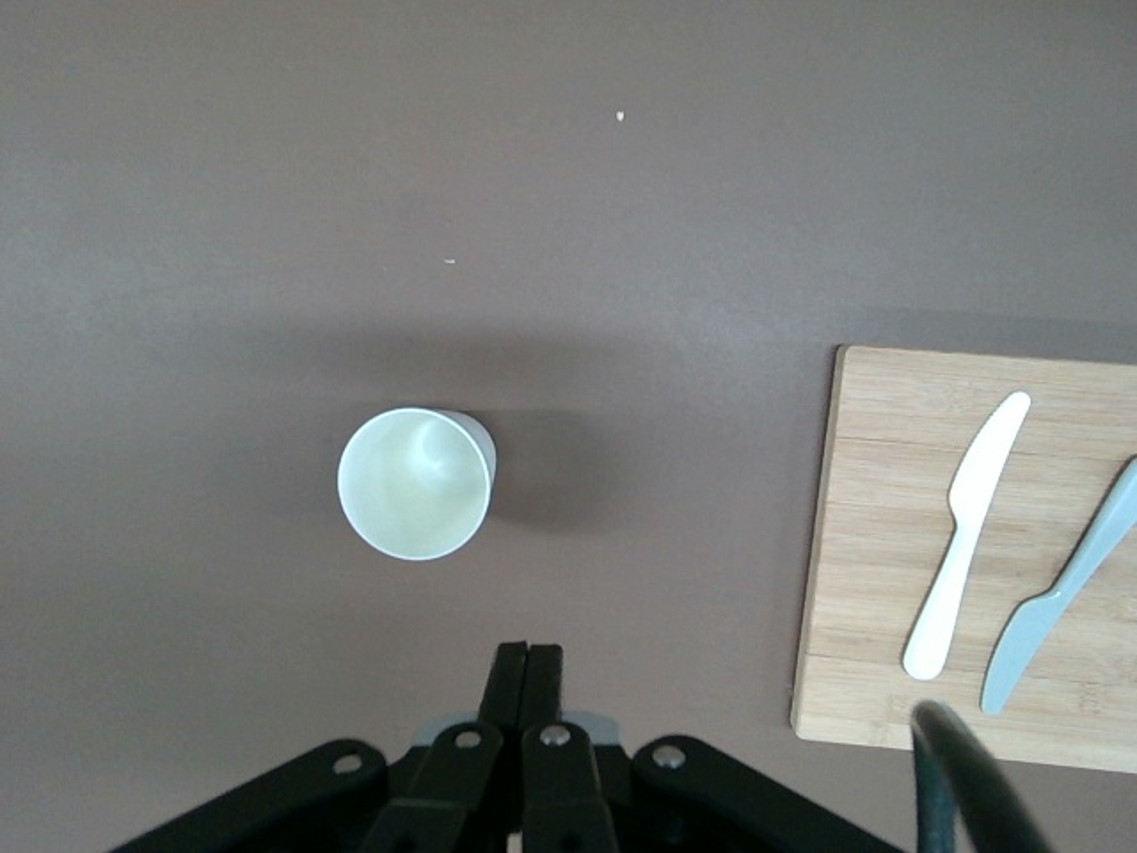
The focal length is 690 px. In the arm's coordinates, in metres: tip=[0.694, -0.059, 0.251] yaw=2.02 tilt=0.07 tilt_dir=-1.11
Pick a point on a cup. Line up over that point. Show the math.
Cup: at (416, 466)
Going straight down, the gripper lands at: (581, 480)
Offset right in the picture ≈ -0.096 m
Offset up in the picture ≈ 0.010 m
Picture right, in the arm's axes = (cos(yaw), sin(yaw)) = (cos(2.02), sin(2.02)) = (-0.434, 0.901)
Picture up, in the arm's axes = (-sin(yaw), cos(yaw)) = (-0.901, -0.434)
Move = offset right * picture right + offset up * picture up = -0.096 * (-0.434, 0.901) + 0.010 * (-0.901, -0.434) = (0.033, -0.091) m
New position = tip + move = (0.694, -0.059) + (0.033, -0.091) = (0.727, -0.150) m
Distance to move = sqrt(0.033^2 + (-0.091)^2) = 0.097 m
Lined up before the move (within 0.02 m)? 0.097 >= 0.02, so no
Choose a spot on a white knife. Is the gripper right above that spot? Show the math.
White knife: at (981, 470)
Going straight down, the gripper lands at: (581, 480)
Offset right in the picture ≈ 0.224 m
Offset up in the picture ≈ 0.009 m
Picture right, in the arm's axes = (cos(yaw), sin(yaw)) = (cos(2.02), sin(2.02)) = (-0.434, 0.901)
Picture up, in the arm's axes = (-sin(yaw), cos(yaw)) = (-0.901, -0.434)
Move = offset right * picture right + offset up * picture up = 0.224 * (-0.434, 0.901) + 0.009 * (-0.901, -0.434) = (-0.105, 0.198) m
New position = tip + move = (0.694, -0.059) + (-0.105, 0.198) = (0.589, 0.139) m
Distance to move = sqrt((-0.105)^2 + 0.198^2) = 0.224 m
Lined up (within 0.02 m)? 0.224 >= 0.02, so no
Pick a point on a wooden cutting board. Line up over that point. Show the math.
Wooden cutting board: at (910, 409)
Going straight down, the gripper lands at: (581, 480)
Offset right in the picture ≈ 0.185 m
Offset up in the picture ≈ 0.043 m
Picture right, in the arm's axes = (cos(yaw), sin(yaw)) = (cos(2.02), sin(2.02)) = (-0.434, 0.901)
Picture up, in the arm's axes = (-sin(yaw), cos(yaw)) = (-0.901, -0.434)
Move = offset right * picture right + offset up * picture up = 0.185 * (-0.434, 0.901) + 0.043 * (-0.901, -0.434) = (-0.119, 0.148) m
New position = tip + move = (0.694, -0.059) + (-0.119, 0.148) = (0.575, 0.089) m
Distance to move = sqrt((-0.119)^2 + 0.148^2) = 0.190 m
Lined up before the move (within 0.02 m)? 0.190 >= 0.02, so no
